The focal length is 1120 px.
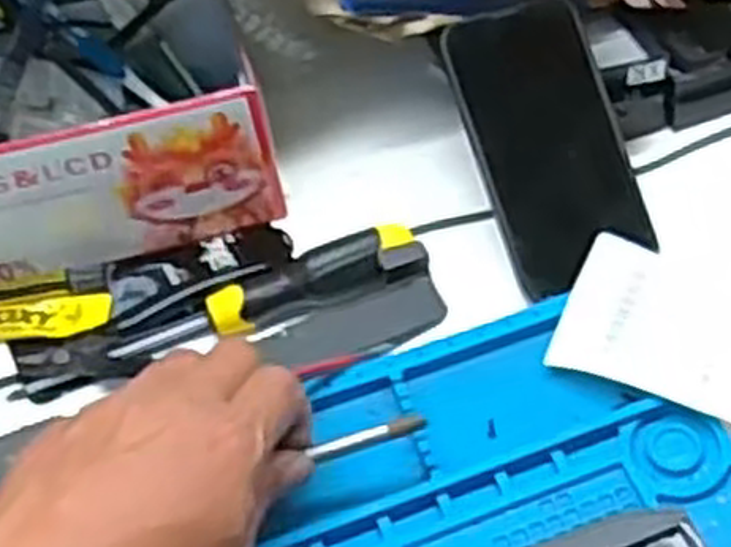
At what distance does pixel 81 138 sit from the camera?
554 mm

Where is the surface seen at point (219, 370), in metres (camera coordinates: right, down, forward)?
(-0.056, 0.038, 0.455)

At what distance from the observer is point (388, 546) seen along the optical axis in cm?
48.2

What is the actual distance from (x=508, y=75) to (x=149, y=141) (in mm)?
179

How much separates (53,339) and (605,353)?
274 millimetres

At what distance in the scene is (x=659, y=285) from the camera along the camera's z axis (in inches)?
21.39

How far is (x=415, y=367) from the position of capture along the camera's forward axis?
1.761ft

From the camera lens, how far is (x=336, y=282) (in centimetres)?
56.1

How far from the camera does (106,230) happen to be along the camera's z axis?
23.37 inches

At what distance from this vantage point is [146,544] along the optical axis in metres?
0.39

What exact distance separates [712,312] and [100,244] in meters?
0.31

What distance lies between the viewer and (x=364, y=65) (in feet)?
2.17

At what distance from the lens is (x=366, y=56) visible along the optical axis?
65.9 centimetres

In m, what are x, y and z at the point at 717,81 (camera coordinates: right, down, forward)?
(0.200, -0.110, 0.614)

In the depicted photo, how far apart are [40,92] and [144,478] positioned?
0.26 m

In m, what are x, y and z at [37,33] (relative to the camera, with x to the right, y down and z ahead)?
(-0.163, -0.121, 0.589)
